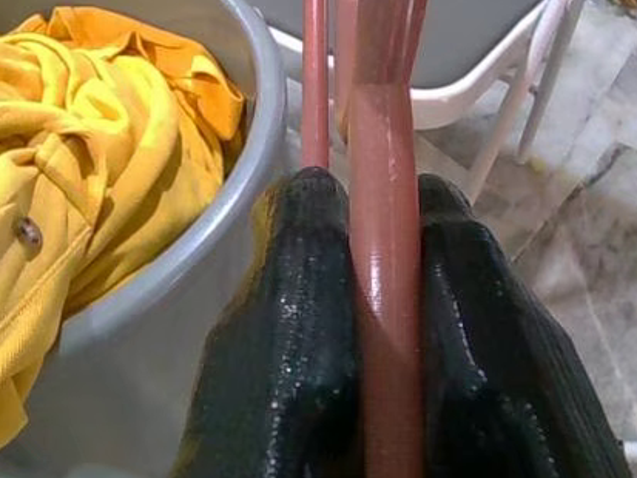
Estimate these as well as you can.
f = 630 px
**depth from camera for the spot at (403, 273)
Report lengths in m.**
0.07 meters

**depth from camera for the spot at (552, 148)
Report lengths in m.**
1.09 meters

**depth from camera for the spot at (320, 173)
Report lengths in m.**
0.08 meters

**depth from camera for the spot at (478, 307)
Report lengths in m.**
0.06 meters

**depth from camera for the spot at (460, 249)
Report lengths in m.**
0.07 meters

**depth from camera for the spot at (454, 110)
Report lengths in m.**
0.59 meters

